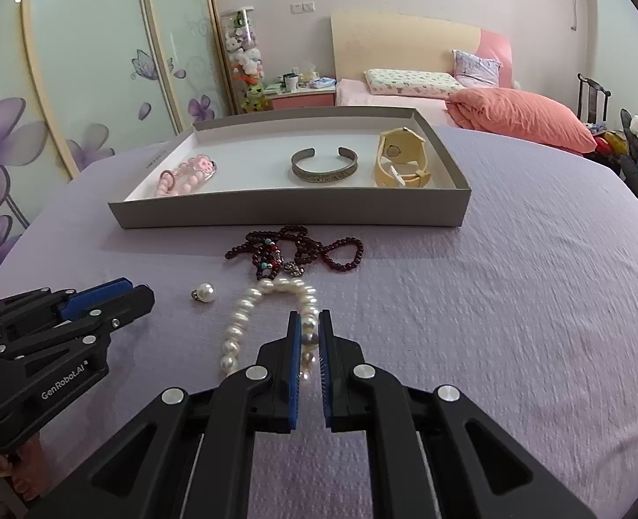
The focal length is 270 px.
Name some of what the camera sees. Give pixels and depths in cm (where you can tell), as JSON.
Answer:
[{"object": "pearl bracelet", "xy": [240, 317]}, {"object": "grey tray", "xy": [293, 217], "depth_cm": 19.6}]

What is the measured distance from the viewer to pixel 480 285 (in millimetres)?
153

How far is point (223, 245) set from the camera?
19.7 centimetres

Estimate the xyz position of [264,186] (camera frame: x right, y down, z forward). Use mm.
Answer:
(-50, -68, 244)

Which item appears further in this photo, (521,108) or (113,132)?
(113,132)

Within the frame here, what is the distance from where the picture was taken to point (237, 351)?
13.7cm

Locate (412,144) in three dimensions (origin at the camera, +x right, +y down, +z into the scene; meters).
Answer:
(0.091, -0.109, 0.233)

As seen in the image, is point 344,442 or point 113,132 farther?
point 113,132

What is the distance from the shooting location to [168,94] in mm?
1103

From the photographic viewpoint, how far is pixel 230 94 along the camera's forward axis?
1779 mm

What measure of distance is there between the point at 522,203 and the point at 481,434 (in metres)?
0.242

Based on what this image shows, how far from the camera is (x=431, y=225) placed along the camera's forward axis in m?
0.192

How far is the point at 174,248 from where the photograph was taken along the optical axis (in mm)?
200

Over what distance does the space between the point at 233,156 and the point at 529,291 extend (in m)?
0.328

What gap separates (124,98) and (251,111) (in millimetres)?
1107

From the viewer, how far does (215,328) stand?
14.8 cm

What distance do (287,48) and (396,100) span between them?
0.975m

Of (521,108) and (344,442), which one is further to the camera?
(521,108)
